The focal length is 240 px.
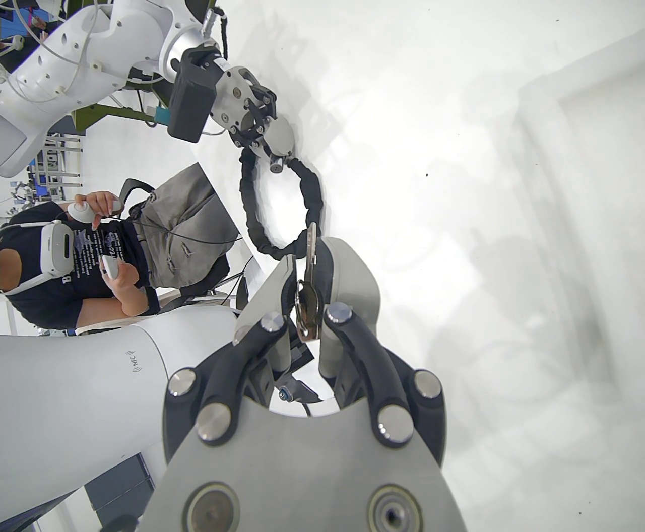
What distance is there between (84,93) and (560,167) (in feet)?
1.635

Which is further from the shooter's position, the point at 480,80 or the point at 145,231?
the point at 145,231

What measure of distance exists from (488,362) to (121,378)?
0.490m

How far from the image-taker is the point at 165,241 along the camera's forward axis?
0.870m

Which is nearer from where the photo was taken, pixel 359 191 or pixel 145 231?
pixel 359 191

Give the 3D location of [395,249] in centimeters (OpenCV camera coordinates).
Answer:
(10.0, -1.0, 29.0)

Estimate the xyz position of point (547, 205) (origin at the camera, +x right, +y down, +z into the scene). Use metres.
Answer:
(0.203, -0.045, 0.191)

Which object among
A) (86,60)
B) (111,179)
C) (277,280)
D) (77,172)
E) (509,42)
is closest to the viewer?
(277,280)

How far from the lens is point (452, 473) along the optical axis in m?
0.282

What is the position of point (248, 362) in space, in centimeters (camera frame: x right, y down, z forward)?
(-2.0, 3.2, 7.4)

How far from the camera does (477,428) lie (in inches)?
10.11

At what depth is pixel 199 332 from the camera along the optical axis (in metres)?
0.469

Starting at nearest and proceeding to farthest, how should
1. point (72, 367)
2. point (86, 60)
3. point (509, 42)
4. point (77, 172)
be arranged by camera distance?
point (509, 42) < point (86, 60) < point (72, 367) < point (77, 172)

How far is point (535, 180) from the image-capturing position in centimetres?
19.4

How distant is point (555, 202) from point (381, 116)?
0.193 m

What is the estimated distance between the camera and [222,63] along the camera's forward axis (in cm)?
28.8

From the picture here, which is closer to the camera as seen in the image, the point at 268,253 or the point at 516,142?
the point at 516,142

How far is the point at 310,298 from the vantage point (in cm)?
10.8

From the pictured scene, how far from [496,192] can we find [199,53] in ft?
1.181

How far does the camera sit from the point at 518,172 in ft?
0.661

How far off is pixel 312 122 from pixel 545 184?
0.279 meters

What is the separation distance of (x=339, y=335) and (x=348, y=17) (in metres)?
0.376

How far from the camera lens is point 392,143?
0.887 ft
